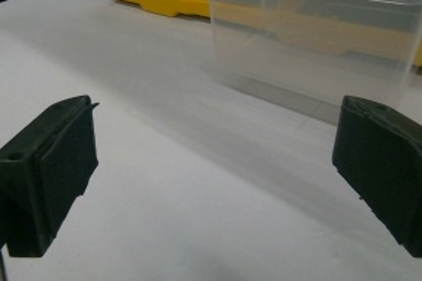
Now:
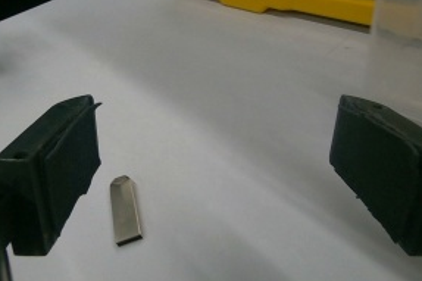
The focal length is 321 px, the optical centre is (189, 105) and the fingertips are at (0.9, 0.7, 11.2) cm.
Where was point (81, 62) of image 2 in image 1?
[20, 53]
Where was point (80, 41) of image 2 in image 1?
[19, 37]
